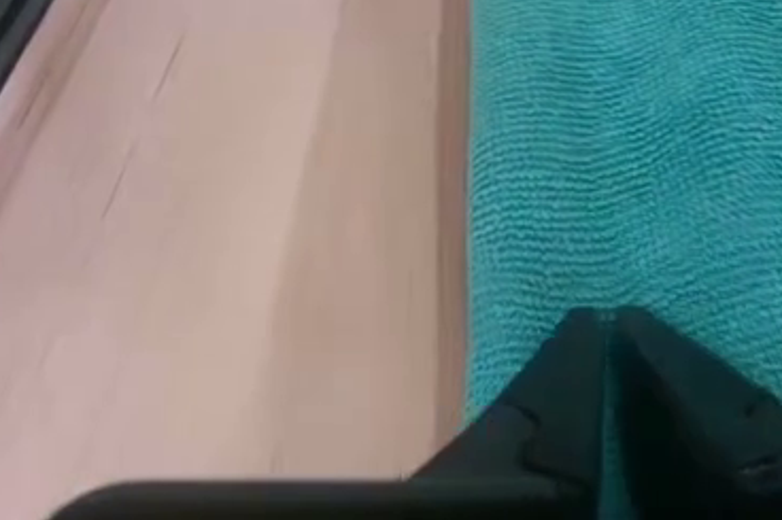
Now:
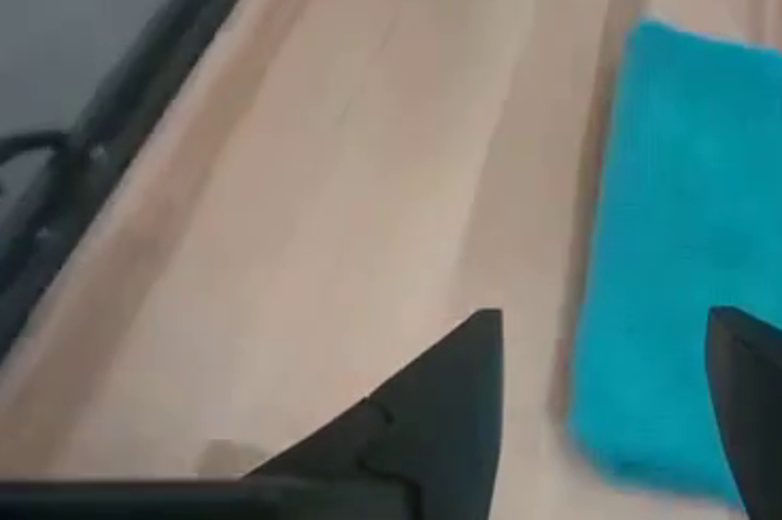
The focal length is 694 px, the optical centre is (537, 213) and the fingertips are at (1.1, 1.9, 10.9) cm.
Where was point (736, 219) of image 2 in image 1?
[684, 91]
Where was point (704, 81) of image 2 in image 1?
out of view
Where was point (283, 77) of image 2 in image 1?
[54, 142]
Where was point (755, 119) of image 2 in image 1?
out of view
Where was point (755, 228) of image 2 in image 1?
[717, 95]
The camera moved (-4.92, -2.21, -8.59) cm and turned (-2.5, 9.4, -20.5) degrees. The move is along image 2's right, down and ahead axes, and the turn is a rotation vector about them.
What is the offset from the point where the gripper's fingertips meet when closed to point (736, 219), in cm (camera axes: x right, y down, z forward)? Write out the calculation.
In image 1: (684, 91)
Lens distortion: small
With the camera's turn undone = (684, 91) rotated by (2.5, -9.4, 20.5) degrees = (609, 102)
Disparity in x = 609 - 736 = -127 px
Pixels from centre = 609 - 537 = 72 px
Depth = (focal length * move right - pixels from centre * move ahead) / disparity = (694 * (-4.92) - 72 * (-8.59)) / (-127) = (-3414.48 - (-618.48)) / (-127) = -2796 / (-127) = 22.0 cm
Right of the camera = (x - centre x) * depth / focal length = (736 - 537) * 22.0 / 694 = 6.3 cm
Down from the camera = (y - centre y) * depth / focal length = (219 - 213) * 22.0 / 694 = 0.2 cm
From the fingertips = (right, down, depth) - fingertips = (6.3, 0.2, 22.0) - (1.1, 1.9, 10.9) = (5.2, -1.7, 11.1) cm
Between the fingers? no
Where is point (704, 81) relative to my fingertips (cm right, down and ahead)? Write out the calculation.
In image 1: out of view, so can't triangulate
Depth by eye: about 24.7 cm
Right of the camera = (x - centre x) * depth / focal length = (704 - 537) * 24.7 / 694 = 5.9 cm
Down from the camera = (y - centre y) * depth / focal length = (81 - 213) * 24.7 / 694 = -4.7 cm
From the fingertips = (right, down, depth) - fingertips = (5.9, -4.7, 24.7) - (1.1, 1.9, 10.9) = (4.8, -6.6, 13.8) cm
Between the fingers? no
